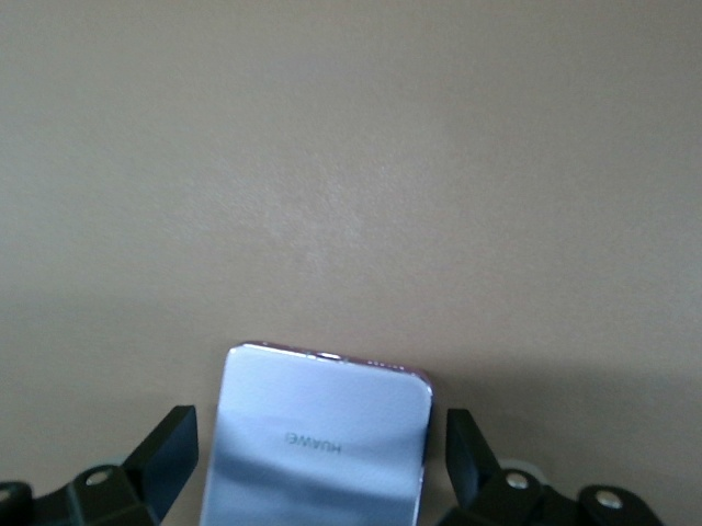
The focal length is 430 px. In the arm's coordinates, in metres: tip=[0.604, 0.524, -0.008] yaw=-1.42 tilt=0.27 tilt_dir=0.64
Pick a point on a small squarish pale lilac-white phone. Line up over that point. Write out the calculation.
Small squarish pale lilac-white phone: pixel (318, 449)
Going straight down, the gripper lands at: (325, 419)
Gap right in the picture ~ 0.000 m
Gap up in the picture ~ -0.009 m
Picture right, in the arm's axes = (cos(yaw), sin(yaw)) = (cos(-1.42), sin(-1.42)) = (0.150, -0.989)
Picture up, in the arm's axes = (-sin(yaw), cos(yaw)) = (0.989, 0.150)
Move = gap right * picture right + gap up * picture up = 0.000 * (0.150, -0.989) + (-0.009) * (0.989, 0.150) = (-0.009, -0.001) m
New position = tip + move = (0.604, 0.524) + (-0.009, -0.001) = (0.595, 0.523) m
Length of the move = sqrt((-0.009)**2 + (-0.001)**2) = 0.009 m
Lined up to begin with (within 0.02 m)? 0.009 < 0.02, so yes
